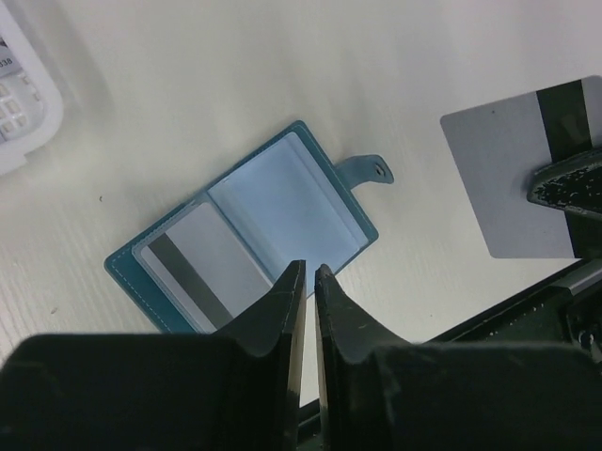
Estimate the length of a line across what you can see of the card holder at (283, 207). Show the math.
True size: about 16.3 cm
Opposite edges: (149, 317), (374, 155)
Size in pixels = sqrt((374 - 149)^2 + (317 - 155)^2) = 277 px
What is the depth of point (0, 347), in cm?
20.0
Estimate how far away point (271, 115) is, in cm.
24.9
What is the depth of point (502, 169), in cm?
14.9
